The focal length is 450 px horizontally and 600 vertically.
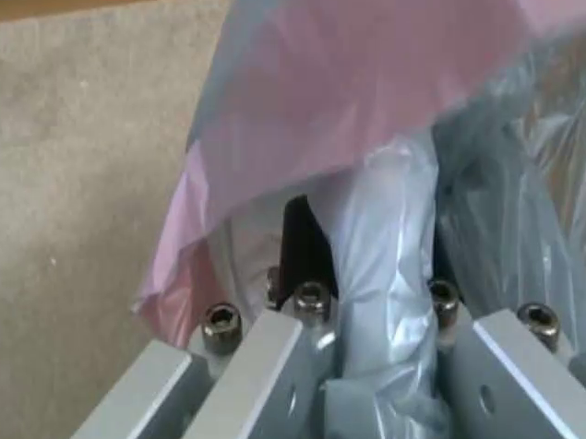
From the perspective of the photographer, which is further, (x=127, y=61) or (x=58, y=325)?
(x=127, y=61)

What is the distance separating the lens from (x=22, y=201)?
36.5 cm

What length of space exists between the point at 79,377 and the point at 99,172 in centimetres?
12.2

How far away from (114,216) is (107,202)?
0.011 metres

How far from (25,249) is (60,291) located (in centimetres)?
3.9

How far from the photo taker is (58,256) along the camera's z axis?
0.358 m

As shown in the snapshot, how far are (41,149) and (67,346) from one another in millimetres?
125

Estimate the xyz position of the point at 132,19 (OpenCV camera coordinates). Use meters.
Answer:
(-0.149, -0.140, 0.415)

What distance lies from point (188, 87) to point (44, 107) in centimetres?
12.0

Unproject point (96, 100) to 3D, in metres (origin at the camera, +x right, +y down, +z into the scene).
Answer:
(-0.171, -0.078, 0.393)

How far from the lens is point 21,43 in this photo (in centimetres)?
39.6

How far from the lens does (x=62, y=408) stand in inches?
13.16

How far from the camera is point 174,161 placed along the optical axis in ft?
1.278

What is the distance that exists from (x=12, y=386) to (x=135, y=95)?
7.60 inches

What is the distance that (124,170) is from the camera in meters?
0.381

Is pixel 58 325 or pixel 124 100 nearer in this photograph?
pixel 58 325

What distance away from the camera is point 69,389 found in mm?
337

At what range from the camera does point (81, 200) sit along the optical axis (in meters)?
0.371

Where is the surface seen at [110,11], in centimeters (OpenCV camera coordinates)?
(-16.9, -14.5, 41.3)

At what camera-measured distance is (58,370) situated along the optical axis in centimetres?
33.9
